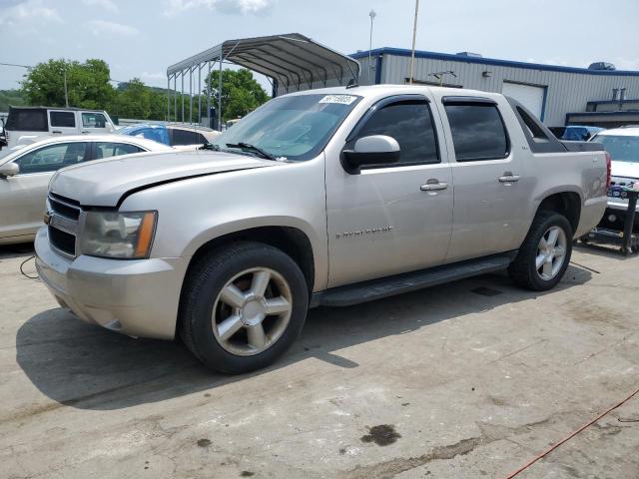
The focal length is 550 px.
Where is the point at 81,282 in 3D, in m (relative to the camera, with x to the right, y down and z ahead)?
(-1.33, 0.24, 3.06)

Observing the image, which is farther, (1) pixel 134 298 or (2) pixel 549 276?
(2) pixel 549 276

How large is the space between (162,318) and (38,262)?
110 cm

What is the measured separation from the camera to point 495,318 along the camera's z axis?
4.72 metres

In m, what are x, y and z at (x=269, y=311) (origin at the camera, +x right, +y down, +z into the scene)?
(-0.32, 0.46, 3.49)

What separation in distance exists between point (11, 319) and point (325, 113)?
2.97 m

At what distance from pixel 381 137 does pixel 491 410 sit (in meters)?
1.83

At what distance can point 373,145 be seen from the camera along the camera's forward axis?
3.60 m

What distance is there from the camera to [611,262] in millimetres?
6910

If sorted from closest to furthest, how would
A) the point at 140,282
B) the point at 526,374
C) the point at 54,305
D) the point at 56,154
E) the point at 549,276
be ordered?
the point at 140,282 < the point at 526,374 < the point at 54,305 < the point at 549,276 < the point at 56,154

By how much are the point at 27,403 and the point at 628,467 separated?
3176 mm

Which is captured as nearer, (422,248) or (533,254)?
(422,248)

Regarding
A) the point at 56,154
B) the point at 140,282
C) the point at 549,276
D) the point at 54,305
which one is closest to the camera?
the point at 140,282

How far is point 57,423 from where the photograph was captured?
2.90m

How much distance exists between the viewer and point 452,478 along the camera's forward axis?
2.53 metres

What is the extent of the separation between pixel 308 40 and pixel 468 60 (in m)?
9.99

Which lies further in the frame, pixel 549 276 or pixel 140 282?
pixel 549 276

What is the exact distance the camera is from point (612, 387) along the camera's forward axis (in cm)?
352

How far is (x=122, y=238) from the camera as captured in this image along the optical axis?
3.03m

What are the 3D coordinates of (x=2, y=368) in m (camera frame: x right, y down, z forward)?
(-2.02, 0.83, 3.51)

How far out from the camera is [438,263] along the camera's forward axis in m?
4.54

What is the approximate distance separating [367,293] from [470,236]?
1177 mm

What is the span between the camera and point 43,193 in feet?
21.5
